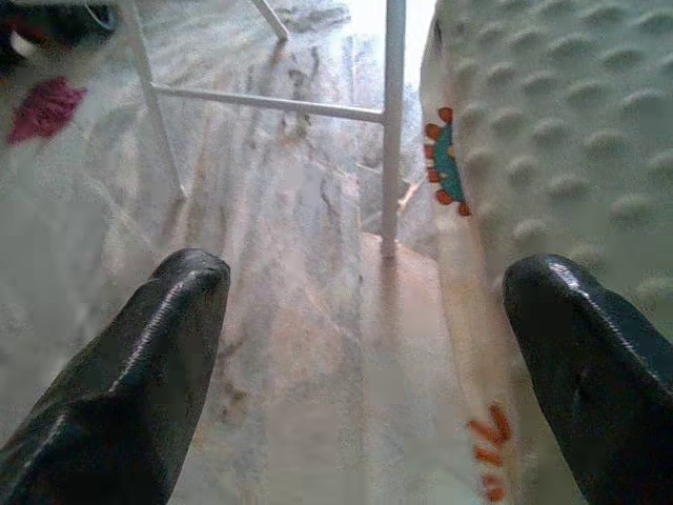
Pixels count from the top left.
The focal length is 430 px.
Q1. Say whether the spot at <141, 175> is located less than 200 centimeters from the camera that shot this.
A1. yes

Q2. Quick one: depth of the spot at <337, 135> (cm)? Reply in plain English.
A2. The distance between the lens and the spot at <337, 135> is 72.7 centimeters.

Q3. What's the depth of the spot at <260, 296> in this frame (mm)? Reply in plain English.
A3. Seen from the camera, the spot at <260, 296> lies at a depth of 612 millimeters.

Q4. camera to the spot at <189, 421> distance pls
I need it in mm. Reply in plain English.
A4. The range from the camera to the spot at <189, 421> is 80 millimeters.

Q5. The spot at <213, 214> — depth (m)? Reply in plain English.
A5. From the viewpoint of this photo, the spot at <213, 214> is 0.719 meters away.

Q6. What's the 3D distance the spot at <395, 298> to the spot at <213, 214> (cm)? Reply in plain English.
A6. A string stretched from the spot at <395, 298> to the spot at <213, 214> would measure 35.2 centimeters.

